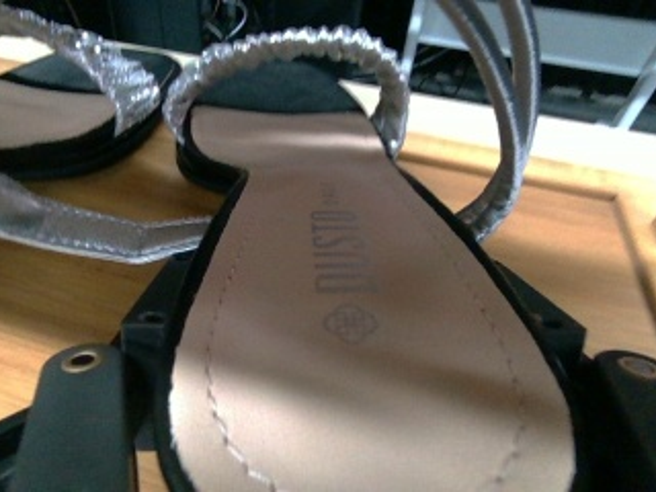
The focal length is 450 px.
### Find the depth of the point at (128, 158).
Approx. 0.196m.

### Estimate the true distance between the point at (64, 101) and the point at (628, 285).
Approx. 0.250m.

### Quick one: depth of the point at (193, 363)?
Approx. 0.063m.

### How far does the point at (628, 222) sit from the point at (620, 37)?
Approx. 1.421m.

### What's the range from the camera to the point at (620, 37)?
Approx. 1.302m.

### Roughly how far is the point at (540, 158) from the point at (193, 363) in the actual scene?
Approx. 0.202m.

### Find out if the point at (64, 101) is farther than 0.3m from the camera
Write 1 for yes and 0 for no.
0

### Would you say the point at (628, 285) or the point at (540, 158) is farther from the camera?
The point at (540, 158).

